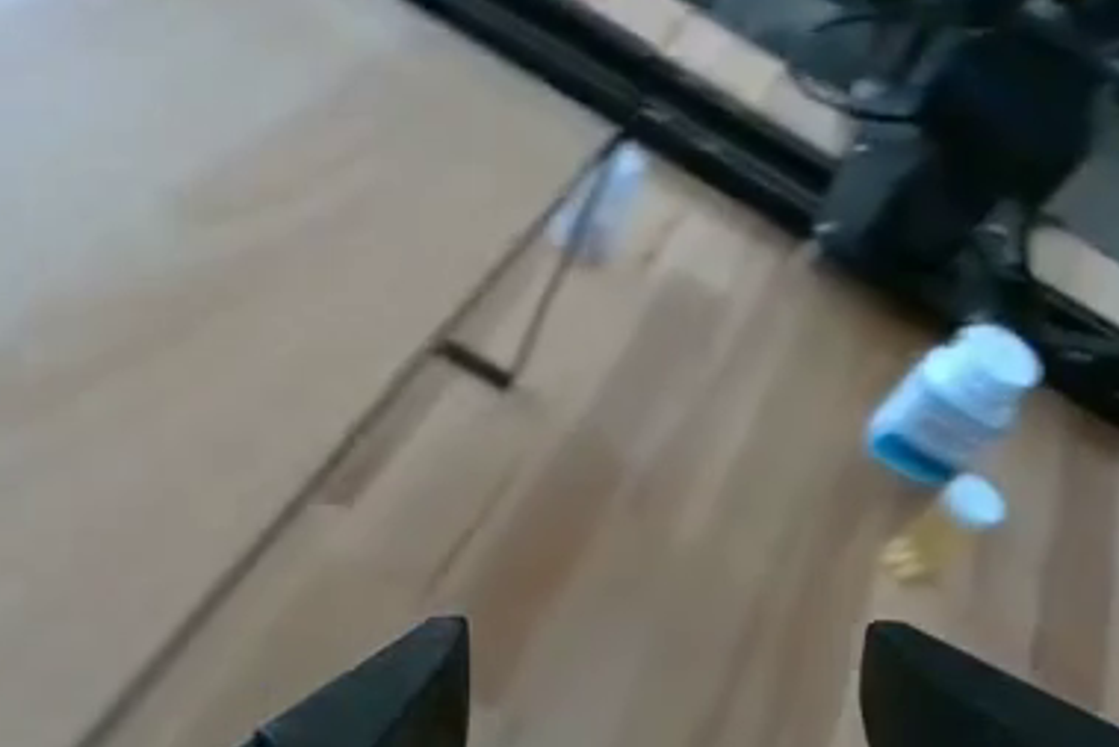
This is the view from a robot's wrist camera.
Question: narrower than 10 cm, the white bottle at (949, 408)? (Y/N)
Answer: Y

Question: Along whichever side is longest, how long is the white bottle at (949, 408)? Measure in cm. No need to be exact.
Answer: 9 cm

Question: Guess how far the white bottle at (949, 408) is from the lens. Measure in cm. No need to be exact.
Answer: 48 cm

